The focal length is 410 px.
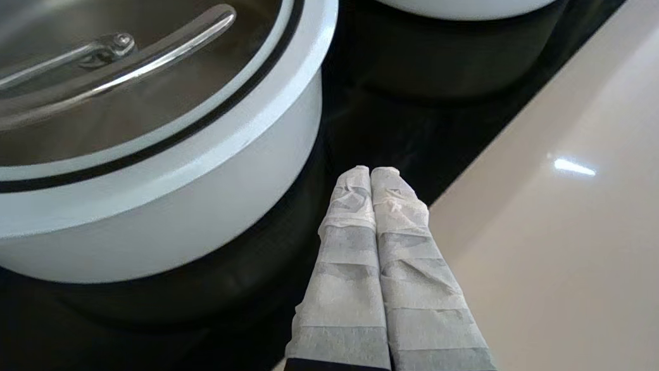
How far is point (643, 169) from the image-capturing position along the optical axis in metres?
0.345

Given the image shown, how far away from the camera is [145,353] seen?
0.276 meters

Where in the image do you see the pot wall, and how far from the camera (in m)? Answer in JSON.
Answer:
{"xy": [152, 226], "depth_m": 0.237}

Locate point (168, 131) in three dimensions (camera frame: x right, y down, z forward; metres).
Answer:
(-0.083, -0.027, 0.213)

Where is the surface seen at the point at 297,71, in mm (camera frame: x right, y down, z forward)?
(-18, -64, 237)

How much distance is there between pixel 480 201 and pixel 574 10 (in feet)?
0.926

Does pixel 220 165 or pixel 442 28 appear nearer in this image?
pixel 220 165

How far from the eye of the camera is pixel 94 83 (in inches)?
6.59

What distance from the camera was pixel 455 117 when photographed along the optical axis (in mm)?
379

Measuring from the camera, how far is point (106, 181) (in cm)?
19.9

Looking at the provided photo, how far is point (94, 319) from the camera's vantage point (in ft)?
0.944

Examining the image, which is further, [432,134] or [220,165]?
[432,134]

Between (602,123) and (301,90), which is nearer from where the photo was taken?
(301,90)

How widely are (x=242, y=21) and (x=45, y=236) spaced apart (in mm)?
261

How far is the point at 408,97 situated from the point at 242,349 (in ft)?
0.868

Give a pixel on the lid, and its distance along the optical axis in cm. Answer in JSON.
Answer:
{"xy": [119, 122], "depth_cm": 37.1}

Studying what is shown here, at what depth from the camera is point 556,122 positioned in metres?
0.372

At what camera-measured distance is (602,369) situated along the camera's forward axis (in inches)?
10.42

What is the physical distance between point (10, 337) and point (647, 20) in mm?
651
